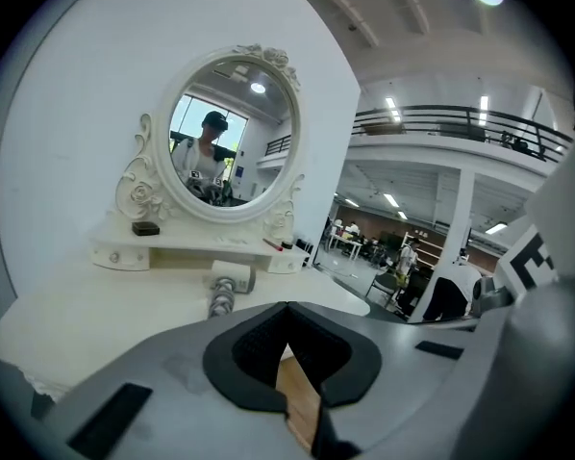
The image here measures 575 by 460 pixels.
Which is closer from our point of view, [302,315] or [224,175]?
[302,315]

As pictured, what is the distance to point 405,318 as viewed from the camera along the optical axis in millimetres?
1751

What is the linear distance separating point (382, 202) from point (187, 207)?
4879 mm

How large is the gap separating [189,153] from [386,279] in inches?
122.17

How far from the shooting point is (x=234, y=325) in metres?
0.070

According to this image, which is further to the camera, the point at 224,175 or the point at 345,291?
the point at 345,291

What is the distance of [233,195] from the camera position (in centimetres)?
50.6

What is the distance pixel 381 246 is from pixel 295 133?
471.4 cm

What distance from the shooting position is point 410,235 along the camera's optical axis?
3.832 m

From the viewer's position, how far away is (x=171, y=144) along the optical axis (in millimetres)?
327

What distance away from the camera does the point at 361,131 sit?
2.710 metres

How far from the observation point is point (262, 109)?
1.523 ft

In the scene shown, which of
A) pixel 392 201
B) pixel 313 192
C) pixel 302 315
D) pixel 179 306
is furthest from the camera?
pixel 392 201

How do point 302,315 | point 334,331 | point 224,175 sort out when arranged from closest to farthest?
1. point 334,331
2. point 302,315
3. point 224,175

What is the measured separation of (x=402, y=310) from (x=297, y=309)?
9.349ft

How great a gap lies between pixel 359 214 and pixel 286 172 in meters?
4.669

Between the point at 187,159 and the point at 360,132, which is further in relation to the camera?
the point at 360,132

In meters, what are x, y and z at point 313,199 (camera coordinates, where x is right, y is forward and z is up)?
(0.138, 0.745, 0.158)

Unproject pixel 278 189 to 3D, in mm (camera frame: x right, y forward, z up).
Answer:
(-36, 566, 163)

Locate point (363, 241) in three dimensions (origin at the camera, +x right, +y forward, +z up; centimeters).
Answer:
(244.9, 437.9, -34.9)

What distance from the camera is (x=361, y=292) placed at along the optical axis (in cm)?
267.1

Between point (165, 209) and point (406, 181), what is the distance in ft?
13.488

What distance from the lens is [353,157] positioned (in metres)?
2.662
